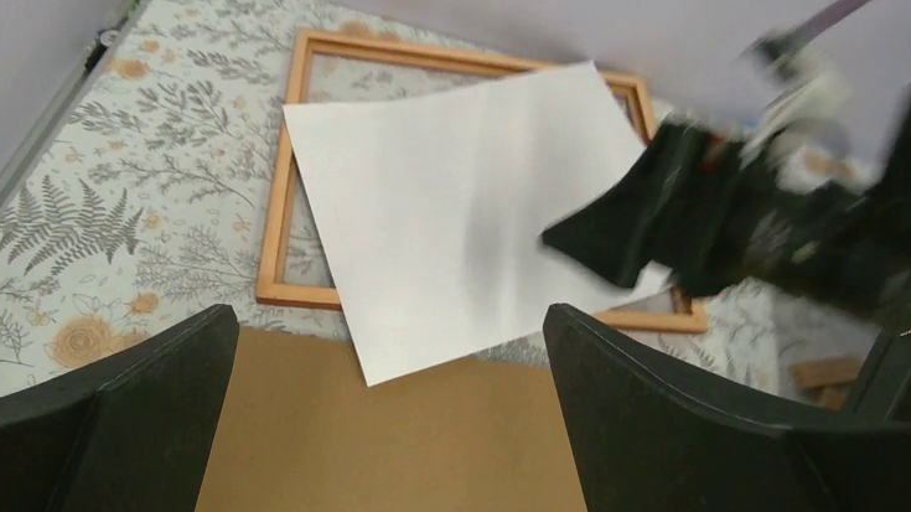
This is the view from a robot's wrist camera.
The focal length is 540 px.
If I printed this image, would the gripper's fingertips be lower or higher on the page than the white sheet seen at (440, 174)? lower
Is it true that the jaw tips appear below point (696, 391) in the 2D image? no
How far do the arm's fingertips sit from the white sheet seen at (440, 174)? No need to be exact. 43 centimeters
